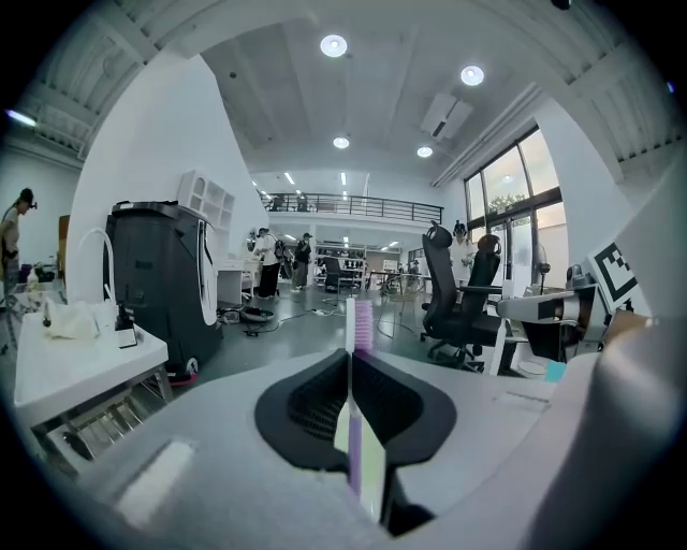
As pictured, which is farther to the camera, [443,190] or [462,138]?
[443,190]

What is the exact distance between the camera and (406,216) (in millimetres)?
5859

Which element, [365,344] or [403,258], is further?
[403,258]

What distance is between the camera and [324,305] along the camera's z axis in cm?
303.8

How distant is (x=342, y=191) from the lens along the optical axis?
6.803 metres

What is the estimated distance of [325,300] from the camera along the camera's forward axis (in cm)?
352.6

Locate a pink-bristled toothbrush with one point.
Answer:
[355,322]

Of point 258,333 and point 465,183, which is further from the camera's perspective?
point 465,183

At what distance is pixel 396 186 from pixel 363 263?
3.435m

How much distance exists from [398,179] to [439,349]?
6540 mm

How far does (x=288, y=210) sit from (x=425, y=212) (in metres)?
5.397

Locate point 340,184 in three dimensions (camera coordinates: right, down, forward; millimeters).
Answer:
(-226, -3721, 6532)

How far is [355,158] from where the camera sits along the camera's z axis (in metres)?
5.489

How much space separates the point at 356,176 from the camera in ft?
20.346

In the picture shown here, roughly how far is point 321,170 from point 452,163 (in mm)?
4747

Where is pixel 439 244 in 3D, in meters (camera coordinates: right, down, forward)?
(0.697, -0.193, 1.105)

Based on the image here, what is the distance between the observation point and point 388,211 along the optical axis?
5895 millimetres

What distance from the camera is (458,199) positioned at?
16.027 feet
